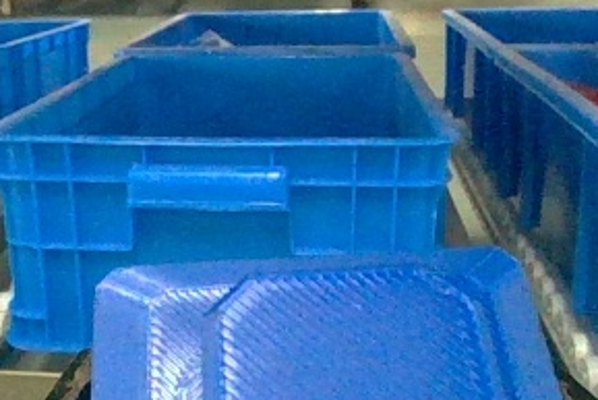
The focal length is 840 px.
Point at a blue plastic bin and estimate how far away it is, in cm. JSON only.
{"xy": [191, 156], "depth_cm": 52.7}
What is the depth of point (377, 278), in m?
0.073
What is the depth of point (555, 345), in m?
0.609
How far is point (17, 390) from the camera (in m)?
0.539
